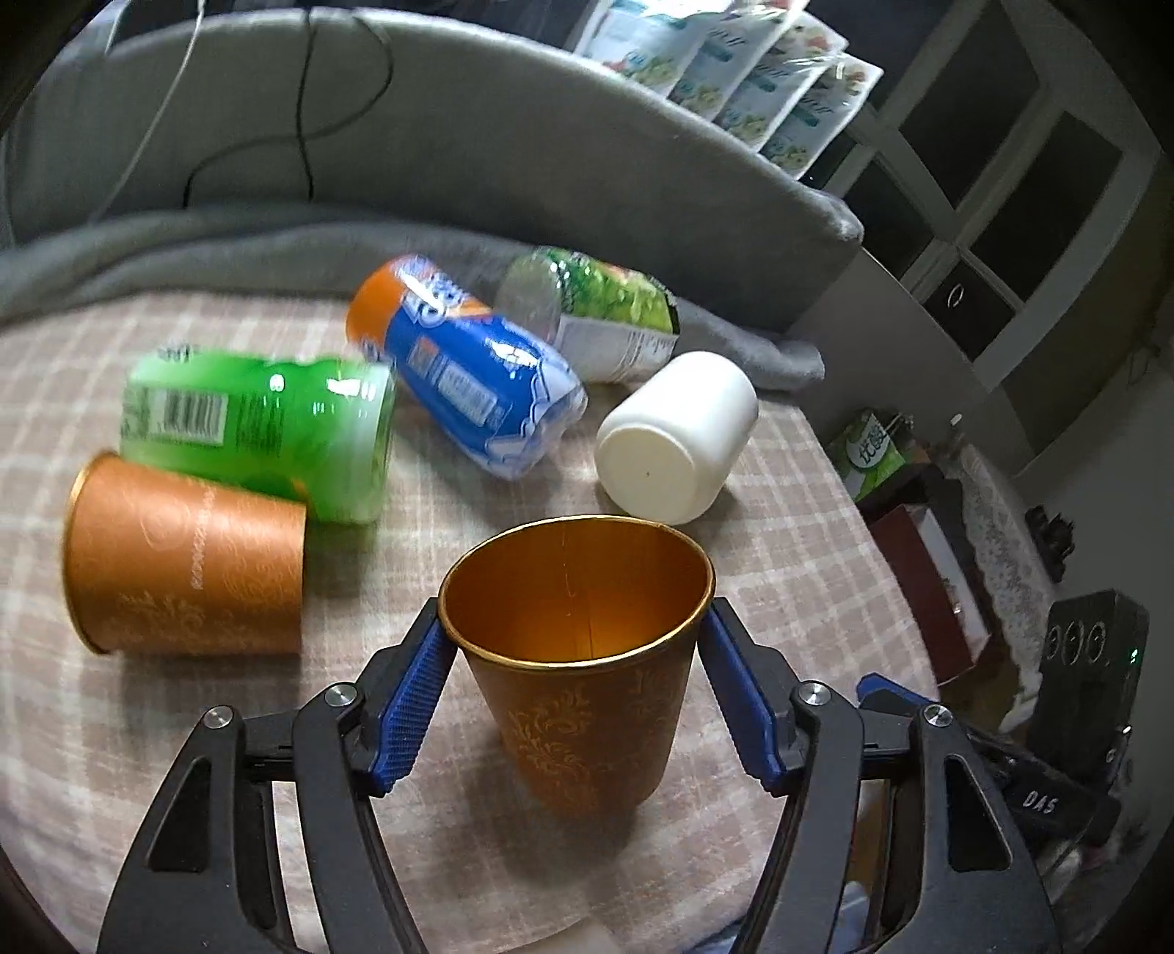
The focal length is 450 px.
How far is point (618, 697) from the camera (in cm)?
9.0
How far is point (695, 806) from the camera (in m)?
0.161
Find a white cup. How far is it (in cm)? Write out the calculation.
Pixel: (670, 445)
Edges: (634, 393), (723, 482)
Apparent size = √((723 - 634)² + (482 - 393)²) = 126 px
Real size ≈ 6.3 cm
Distance from the camera = focal length · real size / apparent size = 450 · 6.3 / 126 = 22.5 cm
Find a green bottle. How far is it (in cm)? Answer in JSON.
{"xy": [283, 428], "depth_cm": 13.1}
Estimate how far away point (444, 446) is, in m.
0.226
